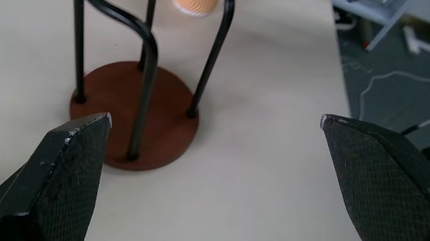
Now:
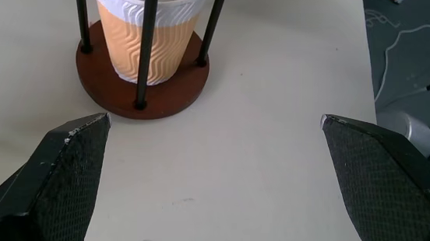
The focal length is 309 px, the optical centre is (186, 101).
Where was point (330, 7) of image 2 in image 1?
[310, 60]
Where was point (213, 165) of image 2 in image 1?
[204, 217]
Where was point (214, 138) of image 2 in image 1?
[204, 190]
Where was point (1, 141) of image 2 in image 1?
out of view
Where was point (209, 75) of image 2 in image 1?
[198, 125]
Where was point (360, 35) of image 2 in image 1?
[338, 87]
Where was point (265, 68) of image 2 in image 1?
[252, 119]
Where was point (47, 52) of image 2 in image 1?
[40, 101]
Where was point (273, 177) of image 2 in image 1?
[263, 230]
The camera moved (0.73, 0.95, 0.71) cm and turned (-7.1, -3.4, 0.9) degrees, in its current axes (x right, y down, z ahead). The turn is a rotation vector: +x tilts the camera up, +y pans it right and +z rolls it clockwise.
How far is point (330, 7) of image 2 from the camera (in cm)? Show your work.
Same point in image 1: (310, 60)
Lens distortion: small
Without the rotation = (310, 60) rotated by (7.1, 3.4, -0.9) degrees = (334, 16)
Disparity in y = 16 - 7 = 9 px, too small to triangulate
Estimated depth: about 32.6 cm
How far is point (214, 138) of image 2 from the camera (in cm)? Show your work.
Same point in image 1: (204, 190)
Lens distortion: small
Without the rotation = (204, 190) rotated by (7.1, 3.4, -0.9) degrees = (223, 150)
Disparity in y = 150 - 138 = 12 px
Pixels from centre = 150 - 101 = 49 px
Depth = (focal length * move down - pixels from centre * move ahead) / disparity = (309 * 0.95 - 49 * 0.71) / 12 = (293.55 - 34.79) / 12 = 258.76 / 12 = 21.6 cm
